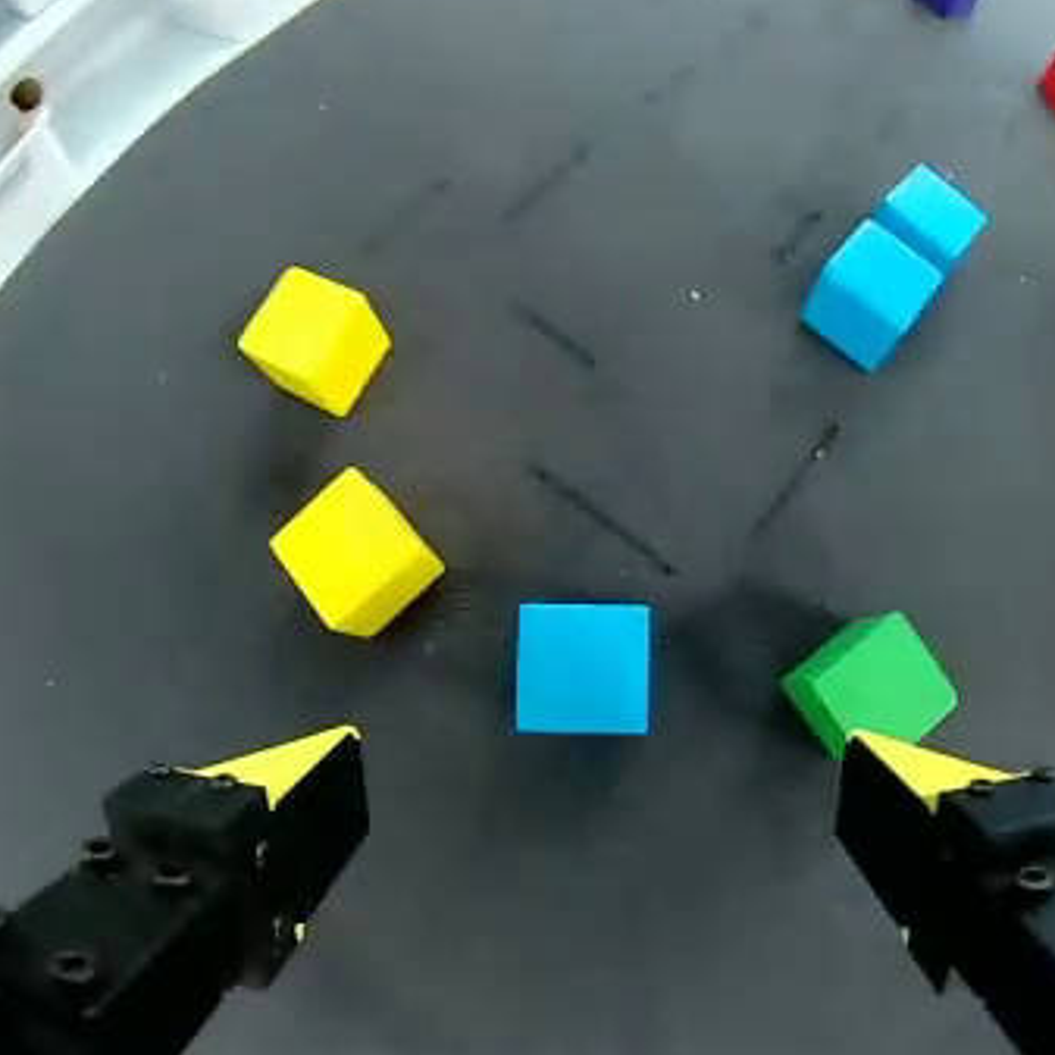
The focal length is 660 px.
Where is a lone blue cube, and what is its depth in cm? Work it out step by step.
Pixel: (586, 668)
Opposite edges: (518, 668), (652, 668)
Span in pixels = 652 - 518 = 134 px
Physical span ~ 3.1 cm
Depth = focal length * physical span / span in pixels = 660 * 3.1 / 134 = 15.3 cm
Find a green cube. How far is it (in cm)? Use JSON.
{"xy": [868, 677], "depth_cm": 14.3}
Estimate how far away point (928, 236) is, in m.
0.18
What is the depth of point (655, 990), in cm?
14.7
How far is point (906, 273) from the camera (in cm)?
17.4
